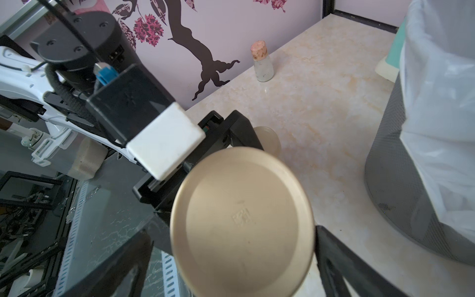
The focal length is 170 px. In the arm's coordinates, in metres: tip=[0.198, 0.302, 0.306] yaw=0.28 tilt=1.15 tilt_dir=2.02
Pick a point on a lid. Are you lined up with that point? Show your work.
Lid: pixel (241, 221)
Where the gripper would land if lowered straight down: (232, 237)
Offset right in the image ≈ 0.006 m
Offset up in the image ≈ 0.008 m
Image right, in the arm's axes = (cos(yaw), sin(yaw)) = (cos(0.28), sin(0.28)) = (0.961, 0.276)
Image up, in the arm's axes = (-sin(yaw), cos(yaw)) = (-0.276, 0.961)
Move = offset right × image right + offset up × image up = 0.006 × (0.961, 0.276) + 0.008 × (-0.276, 0.961) = (0.004, 0.009) m
Goal = tip + move = (0.198, 0.302) + (0.004, 0.009) = (0.202, 0.311) m
Distance to move = √(0.004² + 0.009²) = 0.010 m
Lined up (within 0.02 m)? 0.010 < 0.02, so yes
